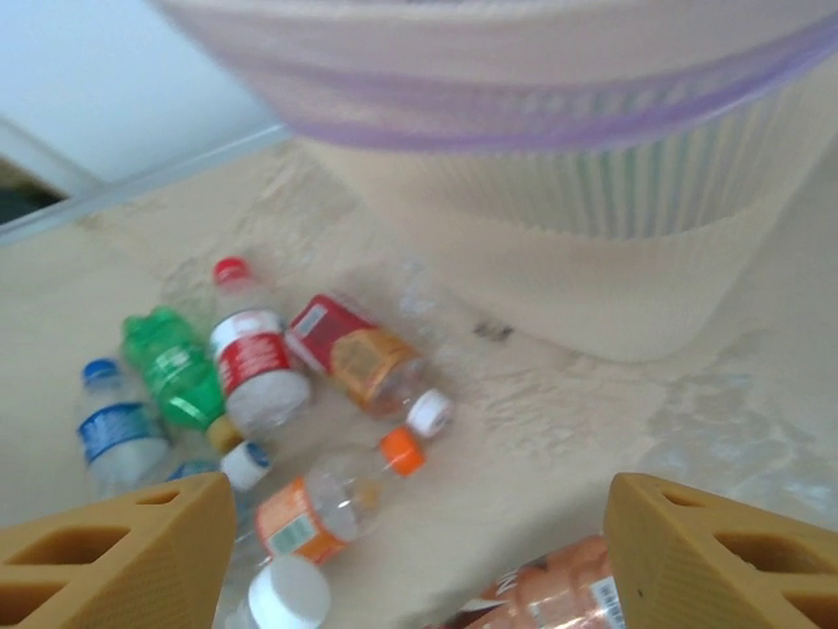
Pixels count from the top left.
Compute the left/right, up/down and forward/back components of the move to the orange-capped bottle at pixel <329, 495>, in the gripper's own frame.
6.0 cm to the left; 18.9 cm down; 17.9 cm forward
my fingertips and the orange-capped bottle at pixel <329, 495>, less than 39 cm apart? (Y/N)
Y
